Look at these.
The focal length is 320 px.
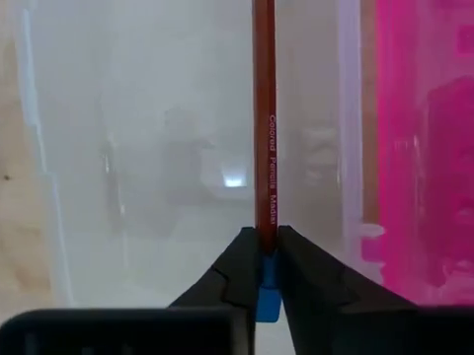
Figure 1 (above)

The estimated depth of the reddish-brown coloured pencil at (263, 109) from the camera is 89 millimeters.
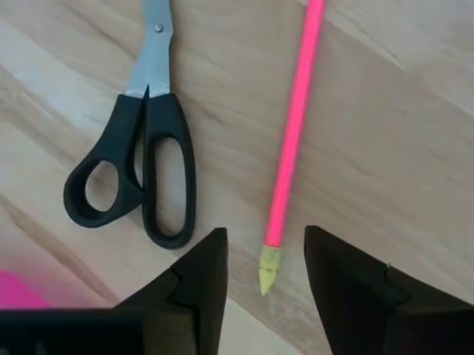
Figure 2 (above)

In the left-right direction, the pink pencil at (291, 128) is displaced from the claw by 16 millimeters right.
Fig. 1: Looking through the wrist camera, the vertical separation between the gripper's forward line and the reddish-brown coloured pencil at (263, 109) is 44 millimeters up.
